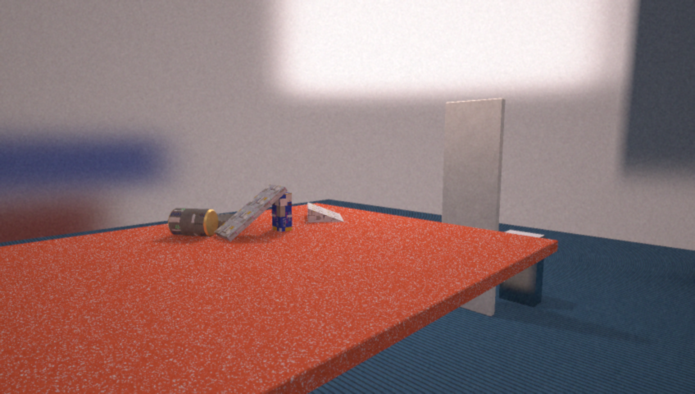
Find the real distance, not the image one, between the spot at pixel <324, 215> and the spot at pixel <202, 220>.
39 cm.
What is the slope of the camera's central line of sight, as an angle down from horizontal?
8 degrees.
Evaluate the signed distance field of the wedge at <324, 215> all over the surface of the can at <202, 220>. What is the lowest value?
29 cm.
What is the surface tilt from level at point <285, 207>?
90 degrees.
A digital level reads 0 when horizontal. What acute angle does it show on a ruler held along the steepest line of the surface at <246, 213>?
35 degrees.
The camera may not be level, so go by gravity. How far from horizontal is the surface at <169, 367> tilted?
0 degrees.
